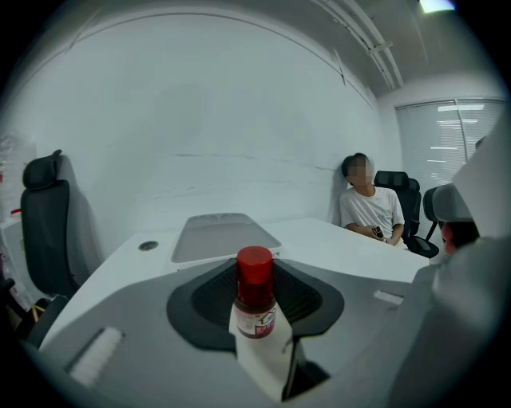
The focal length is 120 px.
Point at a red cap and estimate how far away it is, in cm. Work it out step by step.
Pixel: (254, 260)
Edge pixels: (254, 246), (254, 284)
Size in the image = 284 − 246 = 38 px
Actual size ≈ 3.1 cm
Distance = focal length × actual size / size in the image = 120 × 3.1 / 38 = 9.8 cm
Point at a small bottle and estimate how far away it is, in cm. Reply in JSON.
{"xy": [254, 304], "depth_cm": 9.2}
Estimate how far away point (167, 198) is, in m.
0.413
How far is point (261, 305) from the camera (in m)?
0.092
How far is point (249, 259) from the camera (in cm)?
9.1
